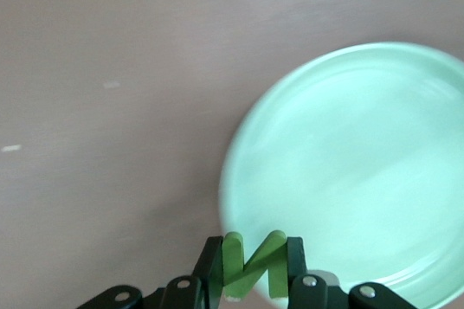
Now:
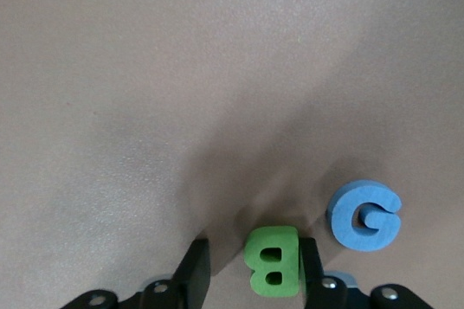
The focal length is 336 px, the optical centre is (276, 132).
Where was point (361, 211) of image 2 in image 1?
out of view
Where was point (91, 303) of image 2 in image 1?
on the gripper
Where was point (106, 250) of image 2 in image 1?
out of view
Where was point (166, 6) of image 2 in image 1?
[33, 227]
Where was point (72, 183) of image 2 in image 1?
out of view
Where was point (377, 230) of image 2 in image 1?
out of view
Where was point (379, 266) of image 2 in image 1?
out of view
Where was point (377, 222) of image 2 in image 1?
out of view
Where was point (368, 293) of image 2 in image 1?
on the gripper
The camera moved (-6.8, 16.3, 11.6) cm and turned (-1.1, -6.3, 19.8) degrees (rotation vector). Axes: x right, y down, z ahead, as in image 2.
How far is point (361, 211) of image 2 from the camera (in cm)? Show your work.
Same point in image 1: out of view, so can't triangulate
Depth by eye: about 15.2 cm
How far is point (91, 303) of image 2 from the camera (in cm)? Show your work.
Same point in image 1: it moves with the camera, so can't triangulate
Depth by eye: about 10.4 cm
